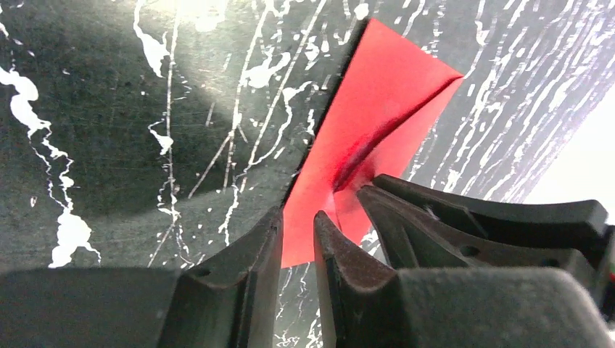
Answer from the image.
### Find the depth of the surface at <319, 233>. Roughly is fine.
about 11 centimetres

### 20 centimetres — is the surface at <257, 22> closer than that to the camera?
yep

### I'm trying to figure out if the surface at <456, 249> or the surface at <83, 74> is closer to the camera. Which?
the surface at <83, 74>

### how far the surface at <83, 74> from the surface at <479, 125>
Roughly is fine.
about 30 centimetres

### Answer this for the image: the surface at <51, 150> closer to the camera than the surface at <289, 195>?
yep

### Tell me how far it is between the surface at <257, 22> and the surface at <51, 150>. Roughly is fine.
about 8 centimetres

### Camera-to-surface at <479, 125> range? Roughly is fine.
about 29 centimetres

